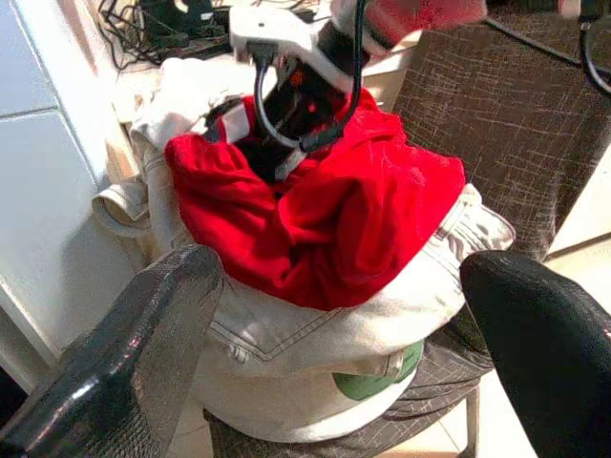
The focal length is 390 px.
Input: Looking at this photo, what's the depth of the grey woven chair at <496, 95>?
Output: 20.8 inches.
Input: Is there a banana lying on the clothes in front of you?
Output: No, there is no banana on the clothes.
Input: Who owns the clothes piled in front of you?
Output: I can't tell from the photo who owns the clothes.
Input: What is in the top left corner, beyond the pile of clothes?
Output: Tangled dark cables.
